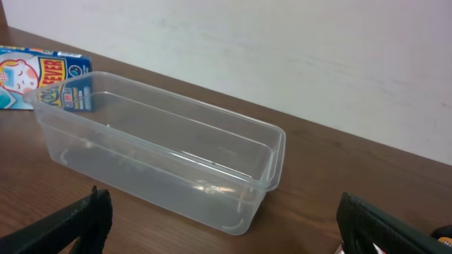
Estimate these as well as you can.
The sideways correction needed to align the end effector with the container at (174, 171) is 5.4 centimeters to the left.
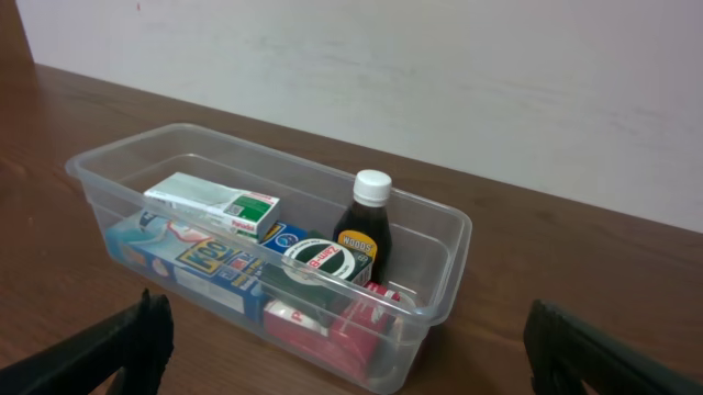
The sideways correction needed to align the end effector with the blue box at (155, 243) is 17.1 centimeters to the left.
